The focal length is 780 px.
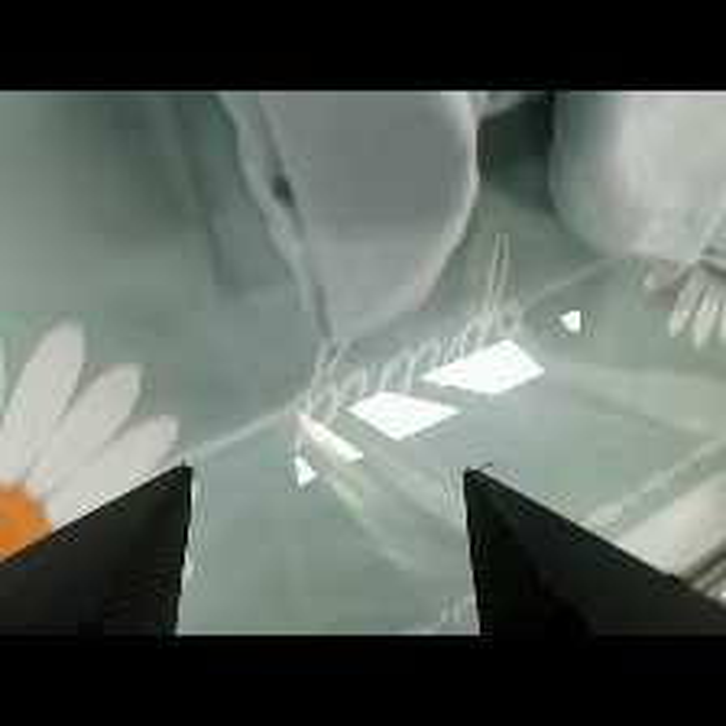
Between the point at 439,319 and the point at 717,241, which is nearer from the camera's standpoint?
the point at 439,319

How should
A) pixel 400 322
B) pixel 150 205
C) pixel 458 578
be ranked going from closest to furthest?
pixel 150 205 < pixel 400 322 < pixel 458 578

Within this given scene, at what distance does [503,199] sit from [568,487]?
0.432ft

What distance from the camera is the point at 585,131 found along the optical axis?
275 mm

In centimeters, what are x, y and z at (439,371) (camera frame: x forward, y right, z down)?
(26.9, 3.5, -0.2)

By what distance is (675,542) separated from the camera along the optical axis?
39.0 cm

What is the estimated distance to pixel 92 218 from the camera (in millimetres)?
195

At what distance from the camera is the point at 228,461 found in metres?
0.234

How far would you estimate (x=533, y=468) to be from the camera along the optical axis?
0.312 meters

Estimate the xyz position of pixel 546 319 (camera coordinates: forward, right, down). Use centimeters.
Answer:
(29.1, 7.8, -2.1)

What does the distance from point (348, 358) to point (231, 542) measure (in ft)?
0.224

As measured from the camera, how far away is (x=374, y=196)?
0.776 feet

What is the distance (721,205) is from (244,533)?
0.240 metres

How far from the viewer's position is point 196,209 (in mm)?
208

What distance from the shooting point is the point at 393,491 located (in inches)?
10.78

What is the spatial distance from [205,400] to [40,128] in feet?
0.274

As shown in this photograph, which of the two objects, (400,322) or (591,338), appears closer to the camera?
(400,322)

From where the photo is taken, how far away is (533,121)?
0.260 m

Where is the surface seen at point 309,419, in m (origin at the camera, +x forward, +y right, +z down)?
(0.246, -0.009, 0.014)

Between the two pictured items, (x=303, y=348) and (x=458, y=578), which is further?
(x=458, y=578)

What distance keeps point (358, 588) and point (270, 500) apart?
56 millimetres

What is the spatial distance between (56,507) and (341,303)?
0.101m

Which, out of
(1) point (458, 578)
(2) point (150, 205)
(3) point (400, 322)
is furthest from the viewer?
(1) point (458, 578)
